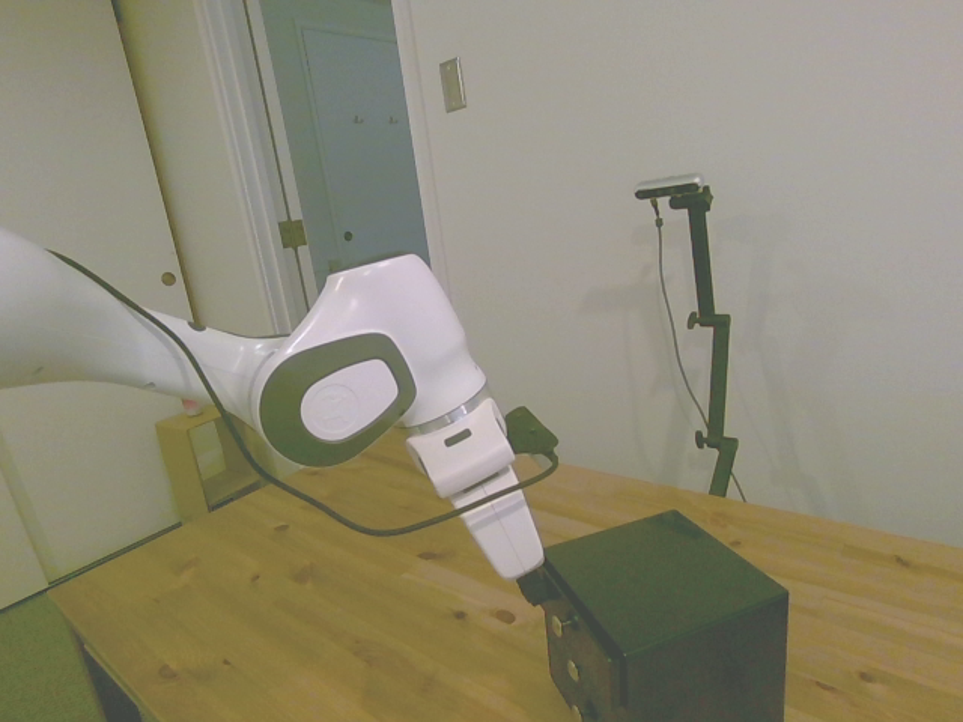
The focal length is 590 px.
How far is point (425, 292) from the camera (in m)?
0.446
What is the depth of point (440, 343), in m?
0.448
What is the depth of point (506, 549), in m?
0.425
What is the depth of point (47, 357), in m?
0.367
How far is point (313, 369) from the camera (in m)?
0.395
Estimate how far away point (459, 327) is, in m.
0.468
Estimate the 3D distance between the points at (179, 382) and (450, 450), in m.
0.222
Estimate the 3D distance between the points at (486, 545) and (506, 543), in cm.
1.4
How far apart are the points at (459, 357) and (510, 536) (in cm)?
14.0
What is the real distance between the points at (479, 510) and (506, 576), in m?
0.055
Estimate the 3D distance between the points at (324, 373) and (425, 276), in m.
0.111
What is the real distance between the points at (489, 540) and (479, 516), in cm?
1.9
